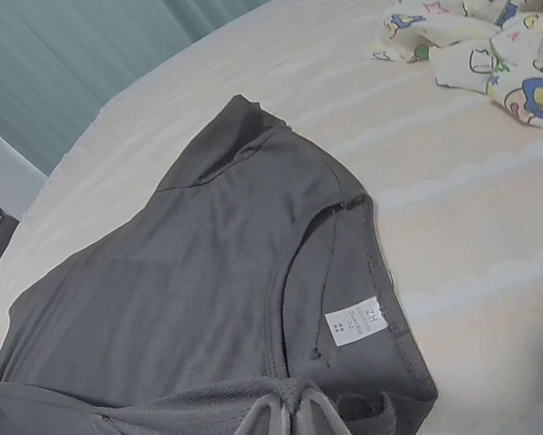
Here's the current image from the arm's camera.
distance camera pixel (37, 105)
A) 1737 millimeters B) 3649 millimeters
A
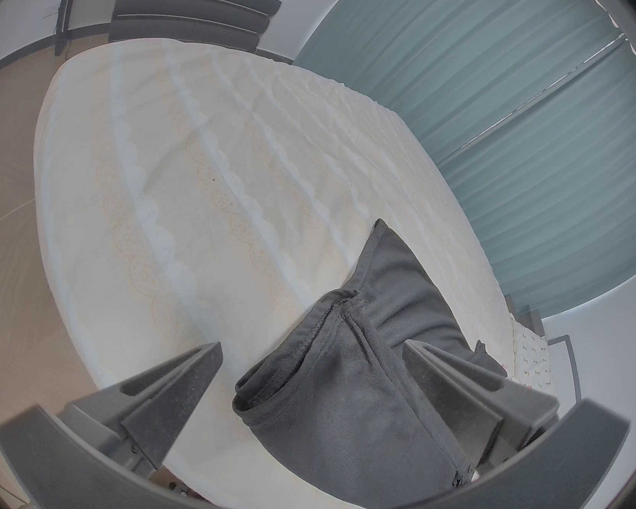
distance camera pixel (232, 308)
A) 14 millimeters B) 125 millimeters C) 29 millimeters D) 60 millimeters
B
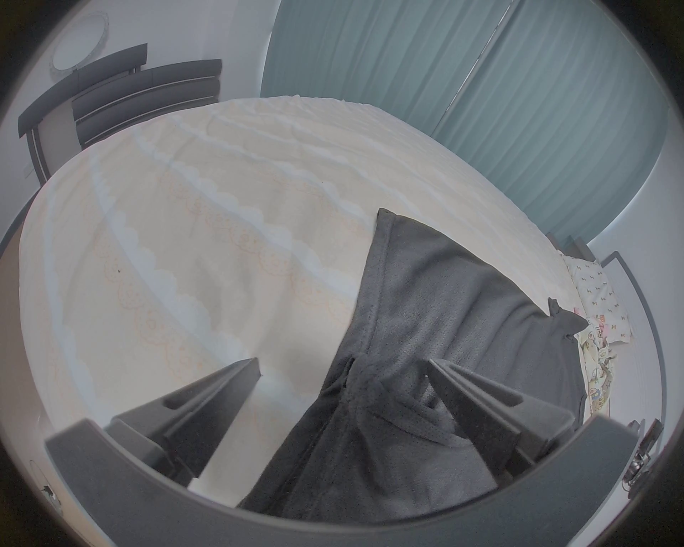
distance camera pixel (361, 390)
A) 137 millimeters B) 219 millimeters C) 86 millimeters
C
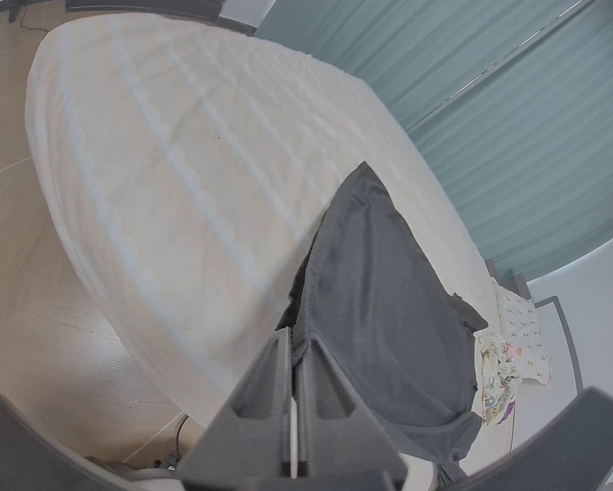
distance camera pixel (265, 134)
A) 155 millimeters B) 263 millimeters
B
